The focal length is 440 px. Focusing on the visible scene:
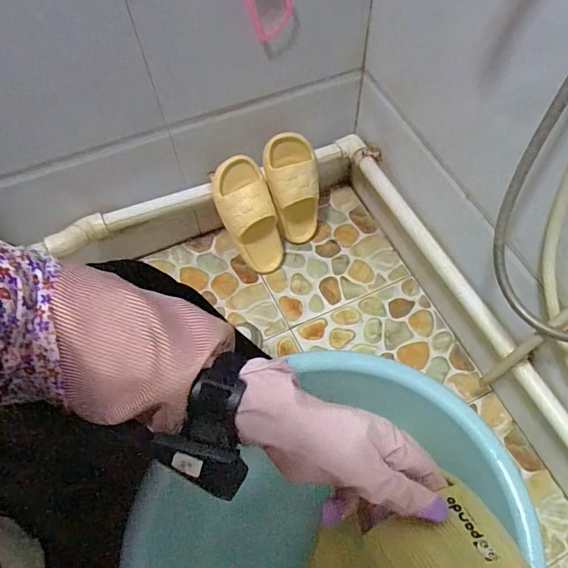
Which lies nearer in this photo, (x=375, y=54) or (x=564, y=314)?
(x=564, y=314)

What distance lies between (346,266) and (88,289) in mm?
743

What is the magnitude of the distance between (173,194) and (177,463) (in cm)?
67.3

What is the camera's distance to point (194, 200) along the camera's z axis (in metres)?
0.91

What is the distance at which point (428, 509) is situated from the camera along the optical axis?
0.904 ft

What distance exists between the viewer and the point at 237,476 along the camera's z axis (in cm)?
31.1

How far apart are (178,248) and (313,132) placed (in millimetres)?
383

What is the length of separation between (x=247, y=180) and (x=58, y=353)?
638mm

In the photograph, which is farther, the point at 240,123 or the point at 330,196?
the point at 330,196

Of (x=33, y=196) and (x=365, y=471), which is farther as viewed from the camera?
(x=33, y=196)

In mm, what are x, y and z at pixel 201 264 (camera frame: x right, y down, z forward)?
(-178, -36, 1012)

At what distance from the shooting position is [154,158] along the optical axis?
2.735 feet

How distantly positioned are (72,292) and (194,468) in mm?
149

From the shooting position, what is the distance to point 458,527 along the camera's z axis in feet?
0.91

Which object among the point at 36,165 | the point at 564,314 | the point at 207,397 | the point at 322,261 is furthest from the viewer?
the point at 322,261

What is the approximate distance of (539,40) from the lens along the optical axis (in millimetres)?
512

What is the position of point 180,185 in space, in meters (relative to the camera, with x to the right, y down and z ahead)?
(-0.191, -0.179, 0.893)

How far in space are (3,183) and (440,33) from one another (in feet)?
2.39

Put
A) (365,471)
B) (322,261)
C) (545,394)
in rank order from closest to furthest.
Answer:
(365,471) → (545,394) → (322,261)

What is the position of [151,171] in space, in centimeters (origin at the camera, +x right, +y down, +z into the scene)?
(-23.3, -19.3, 85.0)

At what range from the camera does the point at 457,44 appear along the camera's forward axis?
0.74 m

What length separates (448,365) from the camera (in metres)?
0.87

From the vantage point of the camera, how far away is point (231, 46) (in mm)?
780
